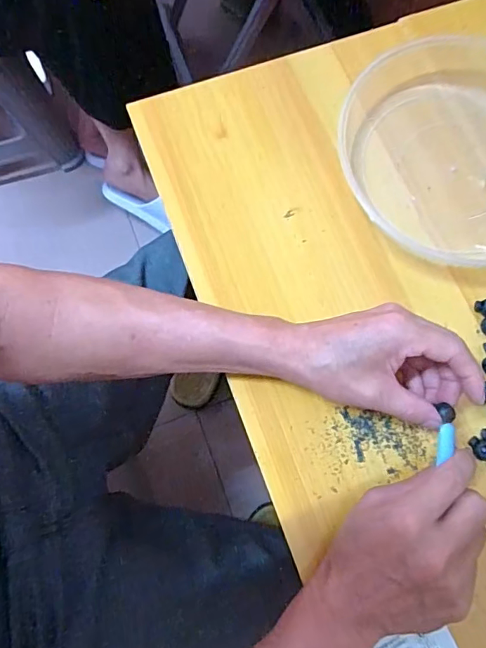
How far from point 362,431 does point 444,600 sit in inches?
5.01

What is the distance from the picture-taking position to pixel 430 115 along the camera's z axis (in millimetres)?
449

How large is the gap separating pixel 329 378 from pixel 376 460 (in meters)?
0.091

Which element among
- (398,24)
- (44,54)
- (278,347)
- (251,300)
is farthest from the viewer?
(44,54)

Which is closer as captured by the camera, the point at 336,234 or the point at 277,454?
the point at 277,454

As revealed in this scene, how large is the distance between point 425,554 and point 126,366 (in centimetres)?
24.1

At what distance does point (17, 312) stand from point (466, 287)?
359mm

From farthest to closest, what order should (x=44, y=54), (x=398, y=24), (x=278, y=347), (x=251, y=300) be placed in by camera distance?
1. (x=44, y=54)
2. (x=398, y=24)
3. (x=251, y=300)
4. (x=278, y=347)

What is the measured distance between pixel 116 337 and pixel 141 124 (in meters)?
0.229

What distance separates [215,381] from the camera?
85.8cm

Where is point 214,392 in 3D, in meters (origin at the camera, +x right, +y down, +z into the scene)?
(-0.050, 0.125, 0.861)

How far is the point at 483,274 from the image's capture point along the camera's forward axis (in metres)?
0.403

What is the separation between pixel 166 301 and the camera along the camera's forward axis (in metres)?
0.360

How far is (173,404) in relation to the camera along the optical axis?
0.871 metres

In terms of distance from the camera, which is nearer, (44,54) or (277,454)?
(277,454)

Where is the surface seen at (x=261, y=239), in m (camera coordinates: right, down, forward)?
(0.018, -0.077, 0.431)

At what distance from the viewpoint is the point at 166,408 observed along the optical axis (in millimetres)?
868

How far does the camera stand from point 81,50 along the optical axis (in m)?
0.763

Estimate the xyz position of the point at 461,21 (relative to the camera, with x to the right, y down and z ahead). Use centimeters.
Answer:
(23.2, -32.0, 48.7)

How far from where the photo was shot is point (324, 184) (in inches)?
16.95

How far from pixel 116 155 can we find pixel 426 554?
0.792 metres

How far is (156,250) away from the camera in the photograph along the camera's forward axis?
0.609 meters

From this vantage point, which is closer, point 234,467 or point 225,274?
point 225,274
